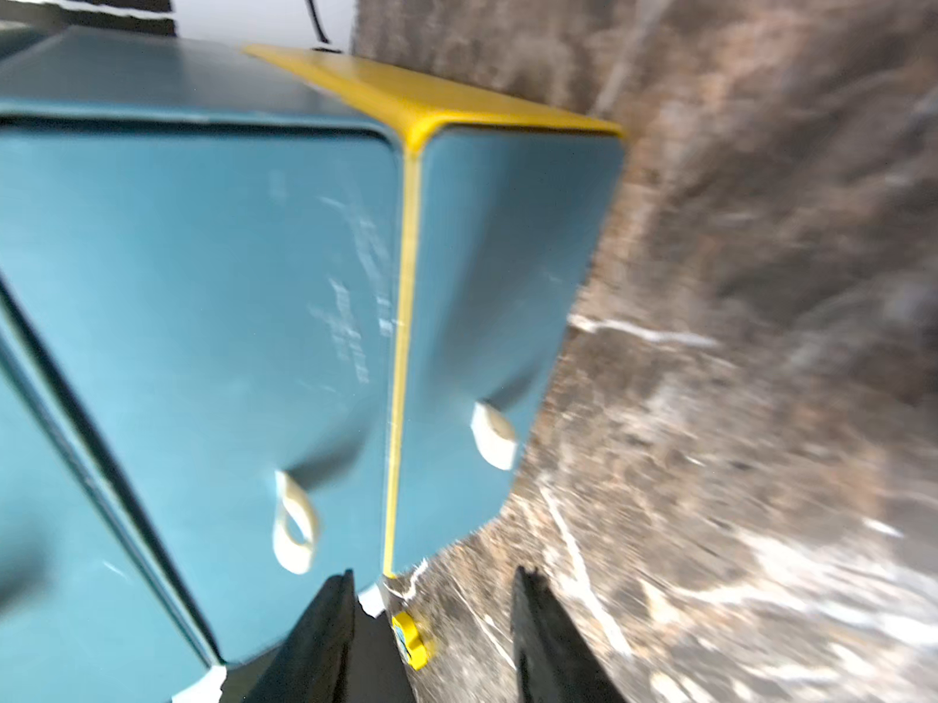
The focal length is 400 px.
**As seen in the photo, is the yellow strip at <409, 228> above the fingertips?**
yes

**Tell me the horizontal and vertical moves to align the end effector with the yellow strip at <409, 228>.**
0.6 cm left; 7.2 cm up

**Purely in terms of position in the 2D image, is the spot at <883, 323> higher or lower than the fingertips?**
higher

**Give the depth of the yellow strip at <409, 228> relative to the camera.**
9.3 cm

